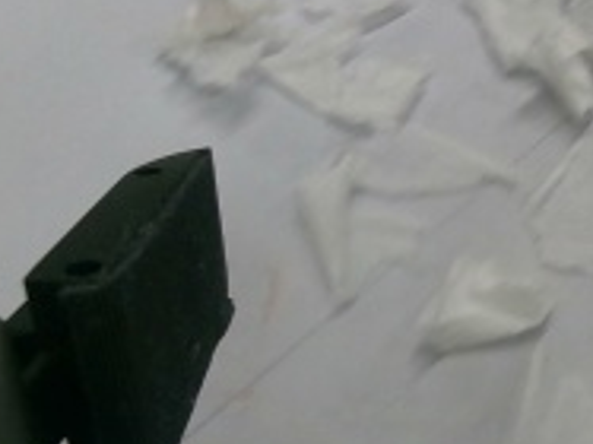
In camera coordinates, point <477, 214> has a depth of 0.223 meters.
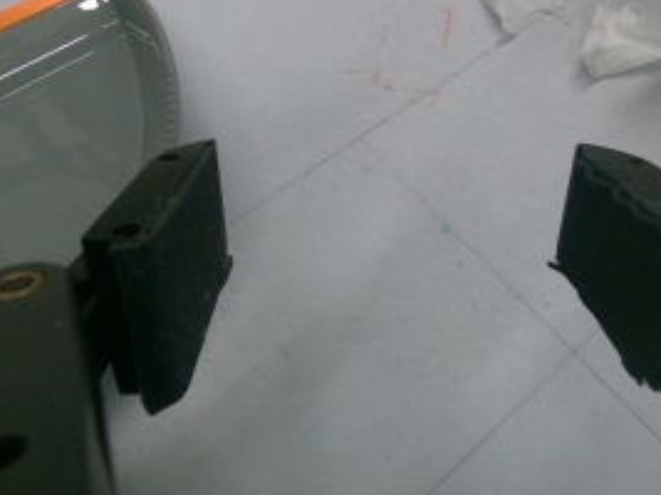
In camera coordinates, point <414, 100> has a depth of 0.183 meters.
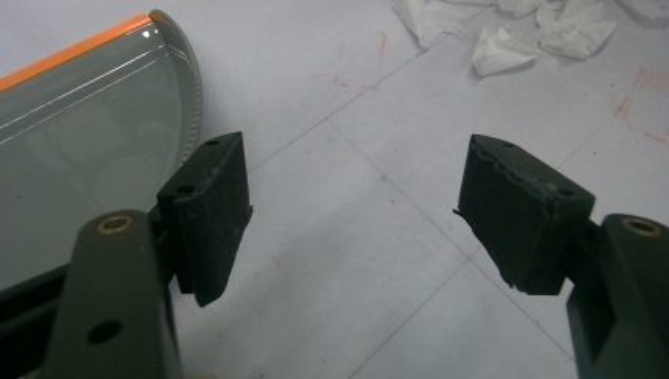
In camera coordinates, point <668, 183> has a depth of 0.156 meters.
